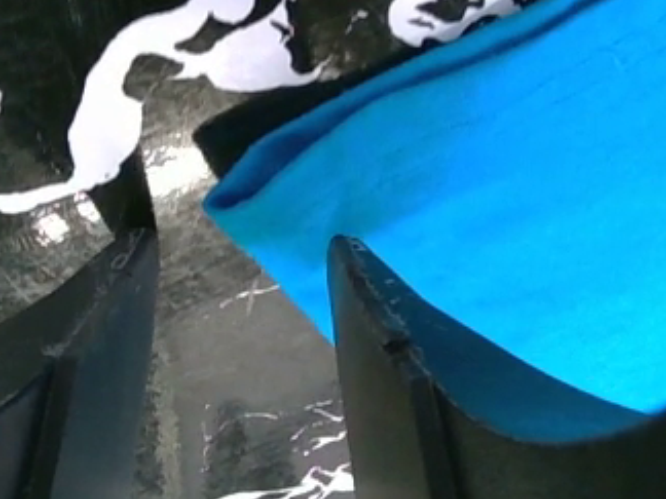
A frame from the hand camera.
- How much reach is still needed along the approach axis to get level with the blue fabric at pixel (644, 177), in centimeters?
- 1.7 cm
- What is the lateral distance, with direction, from the gripper tips to the blue fabric at pixel (644, 177), in centimeters?
- right 7.9 cm
